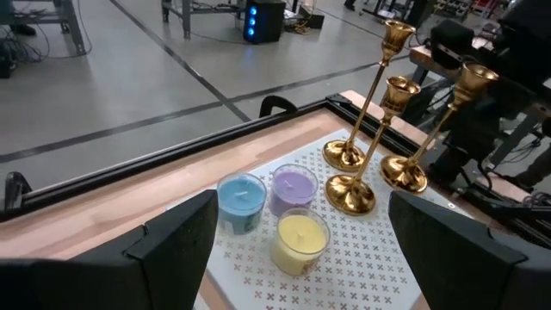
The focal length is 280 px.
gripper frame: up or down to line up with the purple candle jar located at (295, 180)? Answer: down
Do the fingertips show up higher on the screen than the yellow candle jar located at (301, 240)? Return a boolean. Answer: true
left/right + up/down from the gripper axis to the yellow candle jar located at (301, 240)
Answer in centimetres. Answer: 1.1 cm to the right; 10.2 cm down
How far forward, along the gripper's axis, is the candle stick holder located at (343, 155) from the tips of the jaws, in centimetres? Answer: 29.1 cm
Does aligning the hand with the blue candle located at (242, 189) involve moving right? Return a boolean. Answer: false
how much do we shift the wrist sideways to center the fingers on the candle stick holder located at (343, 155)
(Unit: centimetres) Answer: 8.5 cm to the right
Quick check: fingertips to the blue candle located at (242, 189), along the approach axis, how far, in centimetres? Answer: 16.5 cm
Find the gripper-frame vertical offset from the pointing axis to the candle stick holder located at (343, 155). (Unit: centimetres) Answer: 8.2 cm down
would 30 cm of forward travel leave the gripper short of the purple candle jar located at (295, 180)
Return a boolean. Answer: false
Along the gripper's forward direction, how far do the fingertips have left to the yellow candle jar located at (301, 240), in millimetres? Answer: 116 mm
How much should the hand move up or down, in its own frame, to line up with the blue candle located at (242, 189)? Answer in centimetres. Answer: 7.5 cm down
